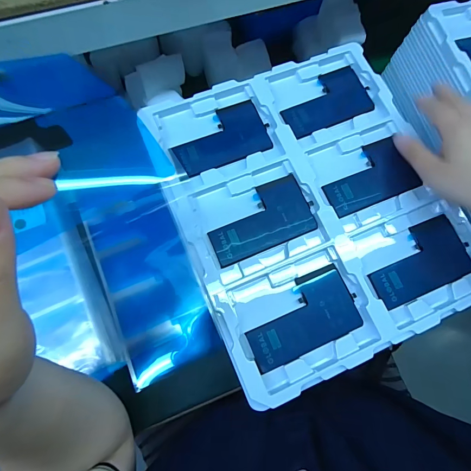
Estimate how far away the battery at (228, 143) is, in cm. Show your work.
Edges: (172, 154), (262, 121)
Physical size ≈ 10.6 cm
Size in pixels = √((262 - 172)² + (154 - 121)²) = 96 px
Focal length ≈ 310 px
Distance = focal length · physical size / size in pixels = 310 · 10.6 / 96 = 34.2 cm
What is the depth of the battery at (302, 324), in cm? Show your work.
Edges: (249, 346), (351, 295)
Physical size ≈ 10.9 cm
Size in pixels = √((351 - 249)² + (346 - 295)²) = 114 px
Distance = focal length · physical size / size in pixels = 310 · 10.9 / 114 = 29.6 cm
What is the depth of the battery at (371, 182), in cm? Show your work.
Edges: (324, 194), (406, 161)
Physical size ≈ 9.7 cm
Size in pixels = √((406 - 324)² + (194 - 161)²) = 88 px
Distance = focal length · physical size / size in pixels = 310 · 9.7 / 88 = 34.2 cm
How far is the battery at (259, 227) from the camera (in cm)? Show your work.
Edges: (210, 243), (307, 201)
Physical size ≈ 10.9 cm
Size in pixels = √((307 - 210)² + (243 - 201)²) = 106 px
Distance = focal length · physical size / size in pixels = 310 · 10.9 / 106 = 31.9 cm
